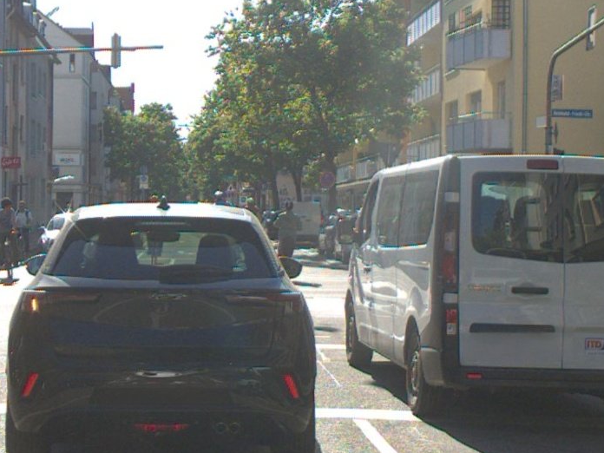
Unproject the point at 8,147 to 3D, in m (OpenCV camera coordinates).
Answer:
(-13.33, -3.38, 62.85)

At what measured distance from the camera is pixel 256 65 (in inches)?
2152

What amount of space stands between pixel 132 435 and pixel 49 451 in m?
0.59

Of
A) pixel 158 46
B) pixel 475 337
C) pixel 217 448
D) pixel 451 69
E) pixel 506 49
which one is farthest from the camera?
pixel 451 69

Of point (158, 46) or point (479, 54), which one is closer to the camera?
point (158, 46)

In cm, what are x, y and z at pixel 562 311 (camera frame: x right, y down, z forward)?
(186, 57, 1017)

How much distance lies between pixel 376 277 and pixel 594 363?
3.23 meters

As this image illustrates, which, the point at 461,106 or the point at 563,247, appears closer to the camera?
the point at 563,247

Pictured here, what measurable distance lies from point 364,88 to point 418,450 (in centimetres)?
4318

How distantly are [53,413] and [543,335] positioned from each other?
4.06 metres

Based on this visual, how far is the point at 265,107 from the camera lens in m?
56.7

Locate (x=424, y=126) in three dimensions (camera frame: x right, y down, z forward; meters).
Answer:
(5.79, -4.52, 66.82)

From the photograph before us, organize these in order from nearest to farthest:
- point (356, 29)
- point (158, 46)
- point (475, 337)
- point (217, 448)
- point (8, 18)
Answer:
point (217, 448) < point (475, 337) < point (158, 46) < point (356, 29) < point (8, 18)

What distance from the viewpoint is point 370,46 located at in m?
50.7

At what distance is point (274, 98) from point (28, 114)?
748 inches

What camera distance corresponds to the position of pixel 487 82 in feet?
162

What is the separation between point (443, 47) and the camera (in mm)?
58177

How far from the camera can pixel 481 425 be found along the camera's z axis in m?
10.4

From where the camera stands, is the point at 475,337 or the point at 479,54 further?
the point at 479,54

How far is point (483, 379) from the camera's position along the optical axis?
32.8 feet

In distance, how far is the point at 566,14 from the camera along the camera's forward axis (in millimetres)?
45694

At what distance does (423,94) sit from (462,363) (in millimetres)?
53399

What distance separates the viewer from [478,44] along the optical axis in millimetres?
46247
